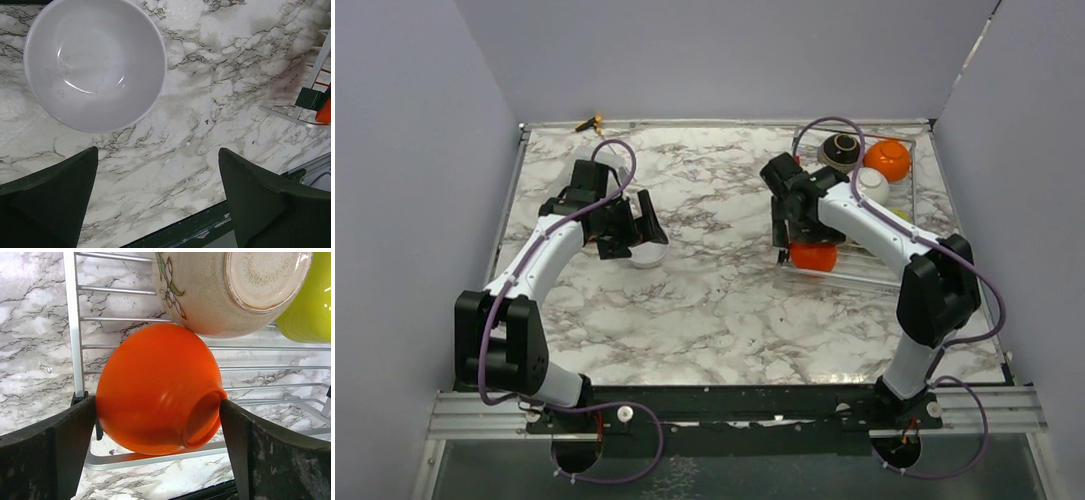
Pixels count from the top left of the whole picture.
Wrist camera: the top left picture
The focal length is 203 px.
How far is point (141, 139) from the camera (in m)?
0.272
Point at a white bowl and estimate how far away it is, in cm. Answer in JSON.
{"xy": [95, 62], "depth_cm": 20.0}
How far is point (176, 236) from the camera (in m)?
0.415
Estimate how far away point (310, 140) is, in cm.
55.8
